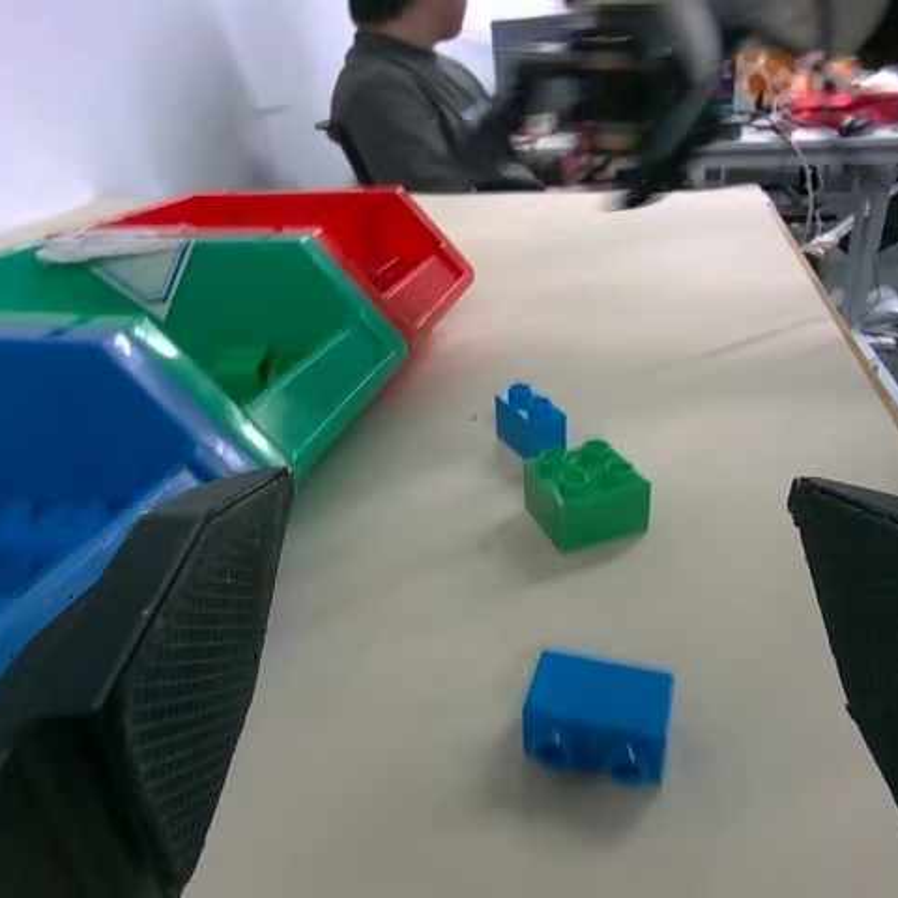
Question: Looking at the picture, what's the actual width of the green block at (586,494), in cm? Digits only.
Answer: 4.0

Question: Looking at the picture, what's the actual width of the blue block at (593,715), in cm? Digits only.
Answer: 3.1

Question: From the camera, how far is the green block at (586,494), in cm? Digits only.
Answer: 23.6

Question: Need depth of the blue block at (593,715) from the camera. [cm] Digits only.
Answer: 16.0

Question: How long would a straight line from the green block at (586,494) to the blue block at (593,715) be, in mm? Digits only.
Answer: 88

